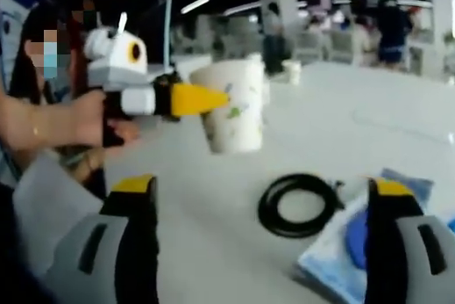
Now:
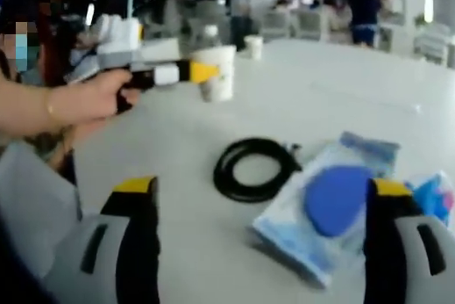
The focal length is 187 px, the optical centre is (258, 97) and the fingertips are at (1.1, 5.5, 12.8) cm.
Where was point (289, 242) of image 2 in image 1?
[331, 277]
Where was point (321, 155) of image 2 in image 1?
[362, 192]
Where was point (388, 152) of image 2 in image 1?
[424, 189]
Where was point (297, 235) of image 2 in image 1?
[338, 270]
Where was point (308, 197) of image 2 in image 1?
[349, 234]
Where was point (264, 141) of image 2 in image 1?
[308, 176]
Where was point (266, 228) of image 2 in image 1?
[310, 264]
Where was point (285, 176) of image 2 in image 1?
[329, 213]
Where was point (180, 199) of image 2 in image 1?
[224, 231]
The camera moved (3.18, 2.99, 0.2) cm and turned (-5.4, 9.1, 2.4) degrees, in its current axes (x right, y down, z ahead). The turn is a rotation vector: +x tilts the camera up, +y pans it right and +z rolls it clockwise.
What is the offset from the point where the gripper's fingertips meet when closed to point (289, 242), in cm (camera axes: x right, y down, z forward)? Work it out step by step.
In image 1: (331, 277)
Lens distortion: too large to triangulate
Depth by eye ≈ 13.5 cm
Right of the camera ≈ 2.9 cm
Down from the camera ≈ 13.6 cm
From the fingertips = (right, down, depth) - fingertips = (2.9, 13.6, 13.5) - (1.1, 5.5, 12.8) = (1.8, 8.1, 0.7) cm
Between the fingers? no
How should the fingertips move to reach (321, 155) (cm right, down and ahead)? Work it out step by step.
In image 1: (362, 192)
Lens distortion: too large to triangulate
Depth by eye ≈ 24.7 cm
Right of the camera ≈ 8.9 cm
Down from the camera ≈ 8.2 cm
From the fingertips = (right, down, depth) - fingertips = (8.9, 8.2, 24.7) - (1.1, 5.5, 12.8) = (7.8, 2.7, 11.9) cm
Between the fingers? no
